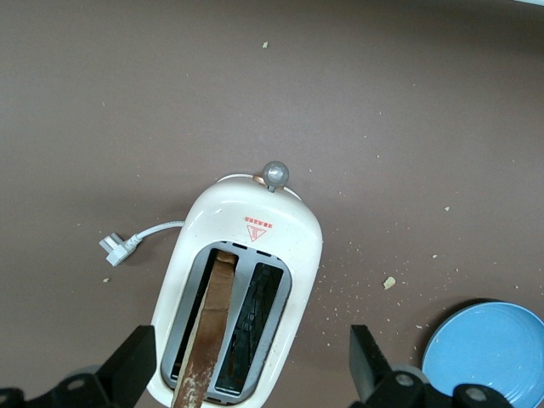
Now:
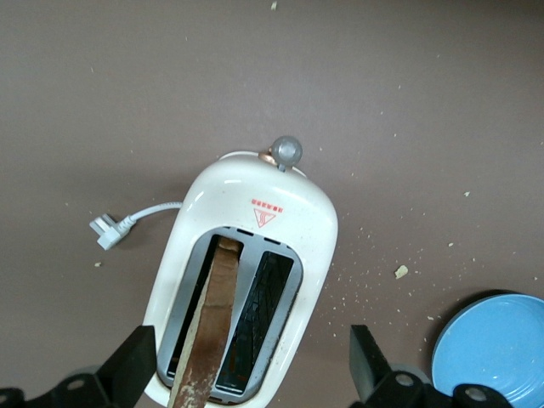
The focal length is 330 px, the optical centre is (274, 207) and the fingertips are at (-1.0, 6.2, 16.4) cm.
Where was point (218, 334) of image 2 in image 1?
[216, 332]
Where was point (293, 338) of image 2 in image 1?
[285, 341]
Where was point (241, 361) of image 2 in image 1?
[239, 367]
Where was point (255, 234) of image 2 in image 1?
[248, 247]
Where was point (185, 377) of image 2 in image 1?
[187, 370]
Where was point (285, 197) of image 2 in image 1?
[274, 215]
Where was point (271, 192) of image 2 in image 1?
[262, 210]
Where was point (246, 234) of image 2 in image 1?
[241, 247]
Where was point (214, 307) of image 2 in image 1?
[212, 310]
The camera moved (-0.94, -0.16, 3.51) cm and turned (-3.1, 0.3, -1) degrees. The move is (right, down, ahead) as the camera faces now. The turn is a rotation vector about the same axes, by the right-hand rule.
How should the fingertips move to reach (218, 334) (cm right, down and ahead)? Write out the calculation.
In image 1: (216, 332)
Lens distortion: small
Corrected for the turn = (216, 332) rotated by (3.1, -0.3, 1) degrees = (213, 311)
Parallax in y = 311 - 334 = -23 px
Pixels from centre = 311 - 207 = 104 px
Depth = (focal length × move down - pixels from centre × move ahead) / parallax = (330 × (-0.16) - 104 × 3.51) / (-23) = (-52.8 - 365.04) / (-23) = -417.84 / (-23) = 18.2 cm
Right of the camera = (x - centre x) × depth / focal length = (218 - 274) × 18.2 / 330 = -3.1 cm
Down from the camera = (y - centre y) × depth / focal length = (334 - 207) × 18.2 / 330 = 7.0 cm
Offset = (right, down, depth) - fingertips = (-3.1, 7.0, 18.2) - (-1.0, 6.2, 16.4) = (-2.1, 0.8, 1.8) cm
Would the fingertips close on that exact spot? no
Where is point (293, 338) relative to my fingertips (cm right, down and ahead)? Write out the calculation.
In image 1: (285, 341)
Lens distortion: small
Corrected for the turn = (285, 341) rotated by (3.1, -0.3, 1) degrees = (281, 321)
Parallax in y = 321 - 338 = -17 px
Pixels from centre = 321 - 207 = 114 px
Depth = (focal length × move down - pixels from centre × move ahead) / parallax = (330 × (-0.16) - 114 × 3.51) / (-17) = (-52.8 - 400.14) / (-17) = -452.94 / (-17) = 26.6 cm
Right of the camera = (x - centre x) × depth / focal length = (293 - 274) × 26.6 / 330 = 1.5 cm
Down from the camera = (y - centre y) × depth / focal length = (338 - 207) × 26.6 / 330 = 10.6 cm
Offset = (right, down, depth) - fingertips = (1.5, 10.6, 26.6) - (-1.0, 6.2, 16.4) = (2.5, 4.4, 10.2) cm
Would the fingertips close on that exact spot? no
